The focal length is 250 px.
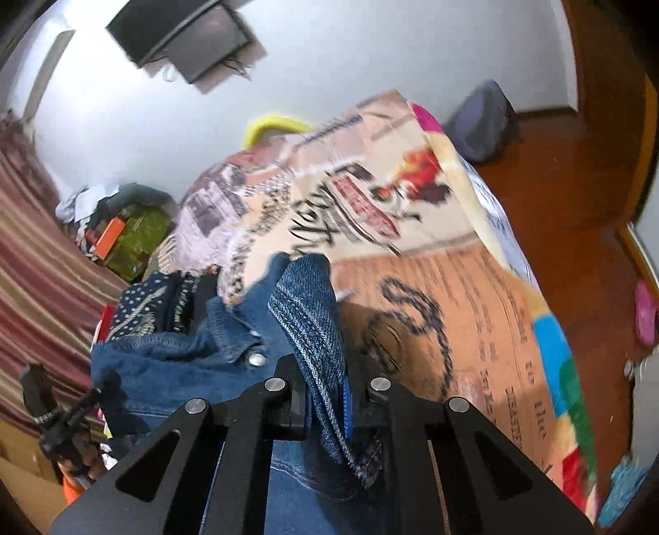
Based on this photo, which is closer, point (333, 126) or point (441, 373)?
point (441, 373)

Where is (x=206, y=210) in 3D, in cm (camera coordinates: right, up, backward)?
(-31.9, 17.2, -64.0)

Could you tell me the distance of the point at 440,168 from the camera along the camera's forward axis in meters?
0.445

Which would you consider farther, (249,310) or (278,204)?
(278,204)

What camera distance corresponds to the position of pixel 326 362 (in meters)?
0.093

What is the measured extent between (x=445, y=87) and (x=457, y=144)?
0.392 m

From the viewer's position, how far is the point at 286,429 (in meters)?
0.065

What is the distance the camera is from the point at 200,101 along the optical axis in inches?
41.35

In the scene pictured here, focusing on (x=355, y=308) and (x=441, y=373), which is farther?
(x=355, y=308)

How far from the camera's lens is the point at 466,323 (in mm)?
220

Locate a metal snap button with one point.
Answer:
(256, 359)

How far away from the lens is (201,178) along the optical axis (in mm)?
704

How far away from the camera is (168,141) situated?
47.49 inches

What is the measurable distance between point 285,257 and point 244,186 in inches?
16.44

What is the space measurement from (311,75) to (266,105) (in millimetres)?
291

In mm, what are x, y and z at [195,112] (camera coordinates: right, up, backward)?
(-712, 904, -1094)

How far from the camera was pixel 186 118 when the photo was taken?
43.83 inches

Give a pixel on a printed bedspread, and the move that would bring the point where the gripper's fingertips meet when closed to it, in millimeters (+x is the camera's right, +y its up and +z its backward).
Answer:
[433,288], offset (119, 20, -126)

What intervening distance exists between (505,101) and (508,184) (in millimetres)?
438
